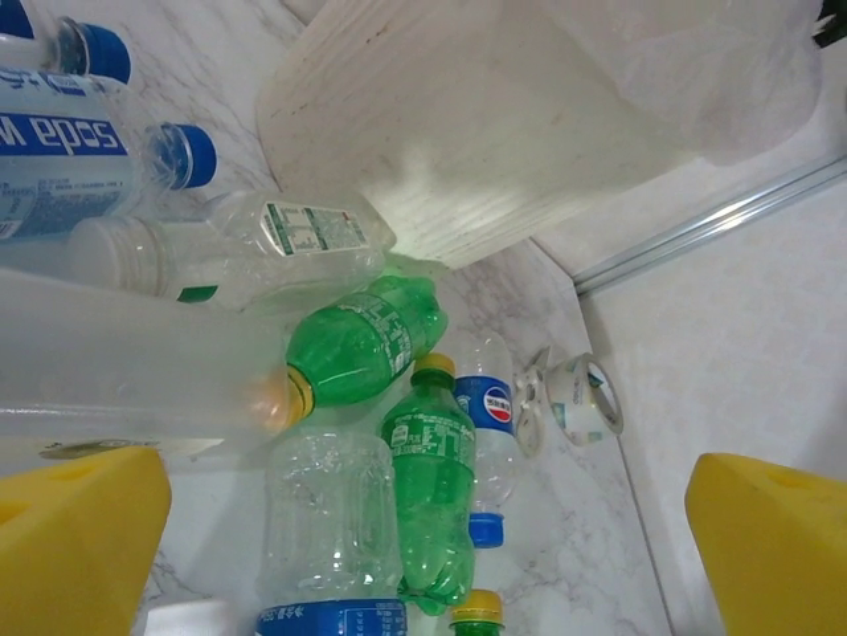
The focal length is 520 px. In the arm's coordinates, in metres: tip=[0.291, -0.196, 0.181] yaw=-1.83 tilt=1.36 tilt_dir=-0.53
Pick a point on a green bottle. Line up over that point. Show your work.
Green bottle: at (430, 492)
Spot straight below the gripper: (43, 602)
Error right in the image: about 0.149 m
Error up in the image: about 0.076 m
Image right, in the arm's axes = (cos(yaw), sin(yaw)) = (cos(-1.83), sin(-1.83)) = (-0.256, -0.967)
Image up, in the arm's axes = (-sin(yaw), cos(yaw)) = (0.967, -0.256)
Move = error right * image right + error up * image up = 0.149 * (-0.256, -0.967) + 0.076 * (0.967, -0.256) = (0.035, -0.164) m
Goal = tip + move = (0.291, -0.196) + (0.035, -0.164) = (0.326, -0.360) m
Distance to move = sqrt(0.035^2 + (-0.164)^2) = 0.168 m
Lined up before the move (within 0.02 m)? 0.168 >= 0.02, so no
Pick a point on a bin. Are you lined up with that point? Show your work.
Bin: at (490, 119)
Spot straight below the gripper: (43, 602)
Error right in the image: about 0.065 m
Error up in the image: about 0.238 m
Image right, in the arm's axes = (cos(yaw), sin(yaw)) = (cos(-1.83), sin(-1.83)) = (-0.256, -0.967)
Image up, in the arm's axes = (-sin(yaw), cos(yaw)) = (0.967, -0.256)
Move = error right * image right + error up * image up = 0.065 * (-0.256, -0.967) + 0.238 * (0.967, -0.256) = (0.214, -0.124) m
Goal = tip + move = (0.291, -0.196) + (0.214, -0.124) = (0.505, -0.320) m
Distance to move = sqrt(0.214^2 + (-0.124)^2) = 0.247 m
Lined up (within 0.02 m)? 0.247 >= 0.02, so no
